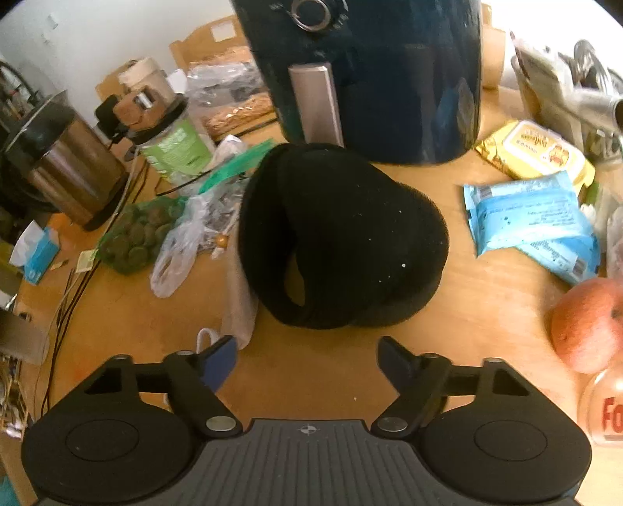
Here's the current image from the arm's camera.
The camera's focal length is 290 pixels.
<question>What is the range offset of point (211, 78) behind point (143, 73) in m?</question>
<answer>0.16 metres</answer>
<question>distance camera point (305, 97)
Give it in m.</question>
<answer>0.19 metres</answer>
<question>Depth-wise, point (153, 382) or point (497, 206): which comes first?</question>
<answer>point (153, 382)</answer>
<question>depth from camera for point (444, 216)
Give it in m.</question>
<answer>0.25 metres</answer>
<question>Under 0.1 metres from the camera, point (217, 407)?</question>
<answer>yes</answer>
